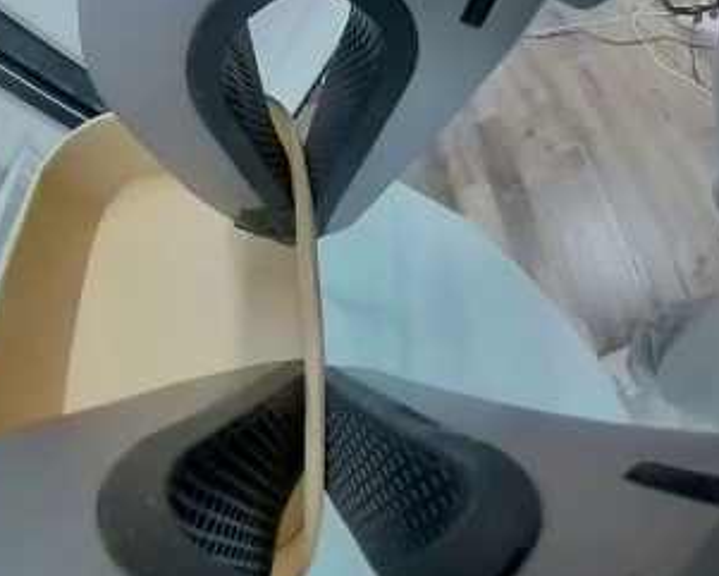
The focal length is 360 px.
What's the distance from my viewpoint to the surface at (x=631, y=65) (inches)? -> The depth is 34.6 inches.
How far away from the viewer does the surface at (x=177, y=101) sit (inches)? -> It's 3.0 inches away.
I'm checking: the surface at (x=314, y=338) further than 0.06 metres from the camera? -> Yep
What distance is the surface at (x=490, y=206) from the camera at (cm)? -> It's roughly 106.6 centimetres from the lens.
